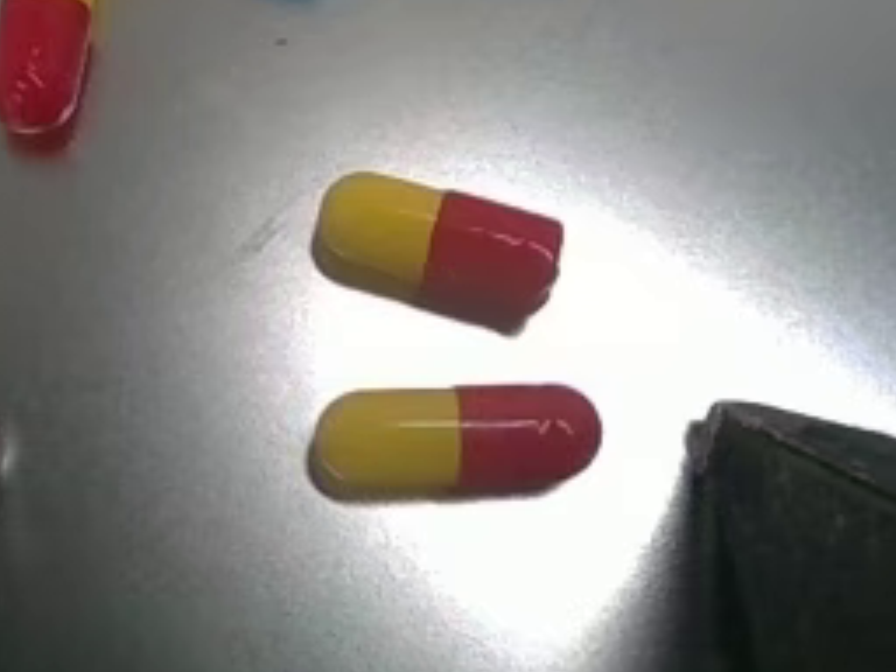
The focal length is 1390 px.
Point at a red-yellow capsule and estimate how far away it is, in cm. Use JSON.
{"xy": [390, 442], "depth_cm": 10.2}
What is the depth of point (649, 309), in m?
0.108
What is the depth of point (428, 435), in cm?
10.2
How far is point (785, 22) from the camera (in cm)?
11.5
